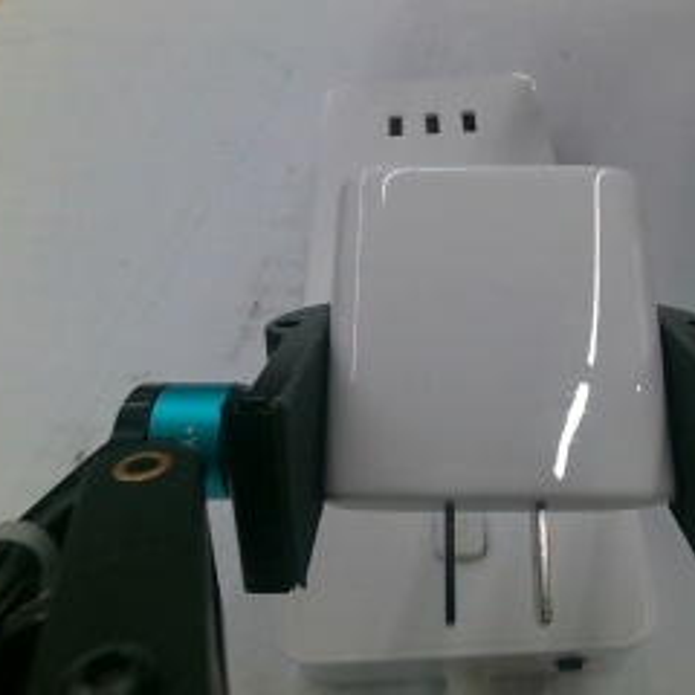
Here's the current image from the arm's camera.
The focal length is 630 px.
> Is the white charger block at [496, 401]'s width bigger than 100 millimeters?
Nope.
